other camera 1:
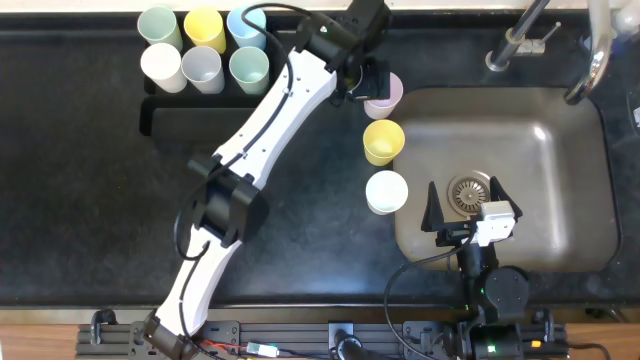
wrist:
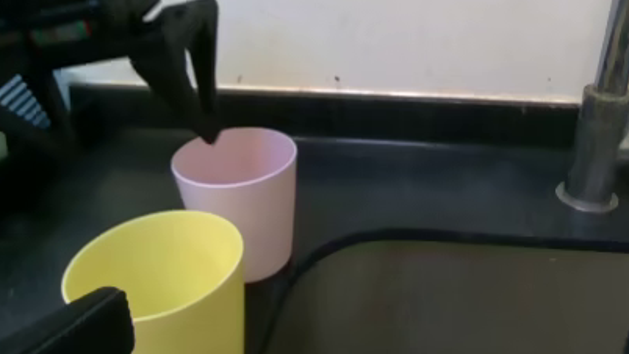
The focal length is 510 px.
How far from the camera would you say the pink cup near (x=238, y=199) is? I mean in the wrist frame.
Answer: 30.5 centimeters
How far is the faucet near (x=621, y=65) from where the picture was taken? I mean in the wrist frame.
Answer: 33.9 centimeters
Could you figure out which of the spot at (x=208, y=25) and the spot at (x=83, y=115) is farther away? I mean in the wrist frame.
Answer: the spot at (x=83, y=115)
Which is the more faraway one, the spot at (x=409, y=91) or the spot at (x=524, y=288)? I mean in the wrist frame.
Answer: the spot at (x=409, y=91)
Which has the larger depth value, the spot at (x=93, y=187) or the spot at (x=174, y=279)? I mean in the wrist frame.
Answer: the spot at (x=93, y=187)
